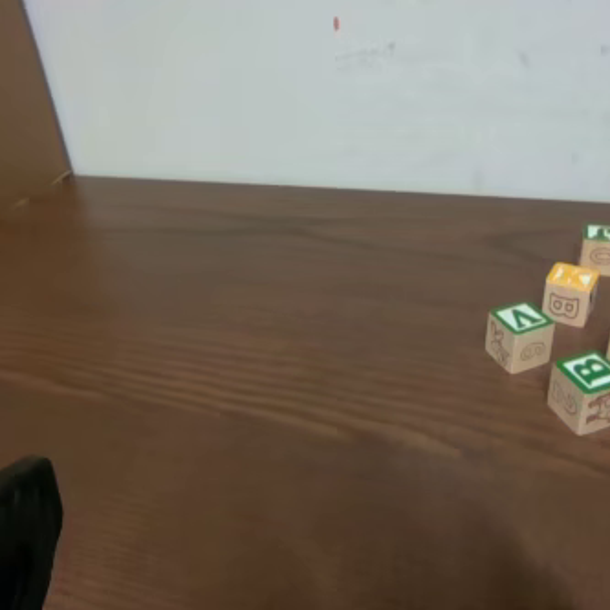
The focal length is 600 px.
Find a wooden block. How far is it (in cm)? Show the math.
Pixel: (517, 323)
Endpoints: (520, 303), (520, 370)
Size in pixels = 370 − 303 = 67 px
Actual size ≈ 4.3 cm
Distance from the camera = focal length × actual size ÷ size in pixels = 600 × 4.3 ÷ 67 = 38.5 cm
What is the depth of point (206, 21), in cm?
60.2
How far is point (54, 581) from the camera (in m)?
0.266
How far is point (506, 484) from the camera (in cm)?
29.9
